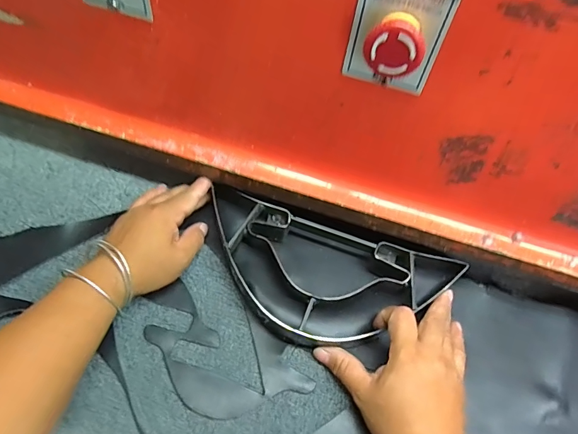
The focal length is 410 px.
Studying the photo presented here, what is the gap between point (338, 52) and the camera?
0.986 feet

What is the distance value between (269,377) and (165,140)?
0.825ft

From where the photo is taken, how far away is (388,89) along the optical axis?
1.018 feet

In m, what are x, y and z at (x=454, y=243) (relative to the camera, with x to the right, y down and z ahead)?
(0.160, 0.025, 0.400)

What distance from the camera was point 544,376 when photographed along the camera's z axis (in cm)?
39.3

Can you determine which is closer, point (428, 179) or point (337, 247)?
point (428, 179)

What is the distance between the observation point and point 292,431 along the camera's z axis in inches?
13.78

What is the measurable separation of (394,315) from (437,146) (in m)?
0.15

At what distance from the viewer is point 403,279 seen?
401 millimetres

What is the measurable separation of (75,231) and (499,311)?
44.5cm

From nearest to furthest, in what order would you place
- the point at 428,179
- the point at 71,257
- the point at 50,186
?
the point at 428,179
the point at 71,257
the point at 50,186

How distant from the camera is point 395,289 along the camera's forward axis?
0.41 m

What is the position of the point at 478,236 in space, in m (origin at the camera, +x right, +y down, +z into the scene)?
(0.180, 0.018, 0.394)

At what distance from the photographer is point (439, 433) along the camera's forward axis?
31.1 cm

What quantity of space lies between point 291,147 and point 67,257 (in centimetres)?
24.9

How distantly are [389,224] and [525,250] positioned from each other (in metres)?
0.13

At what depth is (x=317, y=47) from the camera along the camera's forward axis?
0.30m

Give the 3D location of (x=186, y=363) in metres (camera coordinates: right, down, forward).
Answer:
(-0.093, 0.132, 0.374)

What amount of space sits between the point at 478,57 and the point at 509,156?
0.308 ft

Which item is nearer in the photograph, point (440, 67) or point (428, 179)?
point (440, 67)

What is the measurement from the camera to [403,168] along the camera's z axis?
1.219ft

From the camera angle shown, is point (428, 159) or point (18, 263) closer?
point (428, 159)

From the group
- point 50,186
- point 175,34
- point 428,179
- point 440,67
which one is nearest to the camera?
point 440,67
